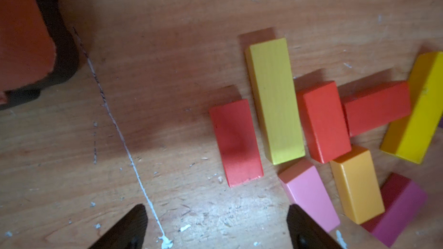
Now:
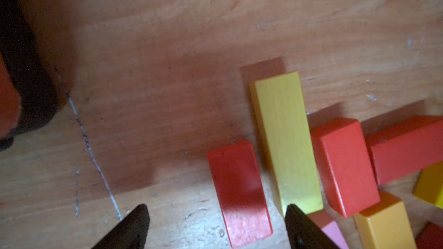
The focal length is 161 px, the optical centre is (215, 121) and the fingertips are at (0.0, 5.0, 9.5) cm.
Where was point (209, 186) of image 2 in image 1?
[210, 139]
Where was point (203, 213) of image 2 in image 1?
[204, 163]
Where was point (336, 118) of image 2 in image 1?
[318, 82]
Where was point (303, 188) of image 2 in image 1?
[288, 138]
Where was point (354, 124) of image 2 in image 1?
[331, 84]
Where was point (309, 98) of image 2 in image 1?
[296, 64]
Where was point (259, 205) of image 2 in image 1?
[253, 154]
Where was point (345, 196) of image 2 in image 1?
[323, 145]
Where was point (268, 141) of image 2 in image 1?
[260, 98]
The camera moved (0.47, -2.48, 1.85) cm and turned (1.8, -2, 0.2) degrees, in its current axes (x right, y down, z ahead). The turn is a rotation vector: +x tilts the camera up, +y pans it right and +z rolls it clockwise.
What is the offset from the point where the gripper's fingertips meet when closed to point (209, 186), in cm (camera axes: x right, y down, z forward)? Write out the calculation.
Same point in image 1: (210, 139)
Lens distortion: small, but non-square pixels can throw off triangulation
Estimated depth ≈ 11.4 cm
Right of the camera ≈ -0.4 cm
Down from the camera ≈ 4.3 cm
Offset = (right, down, depth) - fingertips = (-0.4, 4.3, 11.4) - (0.0, 5.0, 9.5) = (-0.4, -0.7, 1.9) cm
Between the fingers? no
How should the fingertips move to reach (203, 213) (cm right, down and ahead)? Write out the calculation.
Same point in image 1: (204, 163)
Lens distortion: small
With the camera's turn undone = (204, 163) rotated by (-1.8, 2, -0.2) degrees = (210, 168)
Shift in y = 168 - 213 = -45 px
Pixels from centre = 168 - 121 = 47 px
Depth = (focal length · move down - pixels from centre · move ahead) / shift = (161 · (-2.48) - 47 · 1.85) / (-45) = (-399.28 - 86.95) / (-45) = -486.23 / (-45) = 10.8 cm
Right of the camera ≈ -0.9 cm
Down from the camera ≈ 5.8 cm
Offset = (right, down, depth) - fingertips = (-0.9, 5.8, 10.8) - (0.0, 5.0, 9.5) = (-0.9, 0.8, 1.3) cm
Between the fingers? maybe
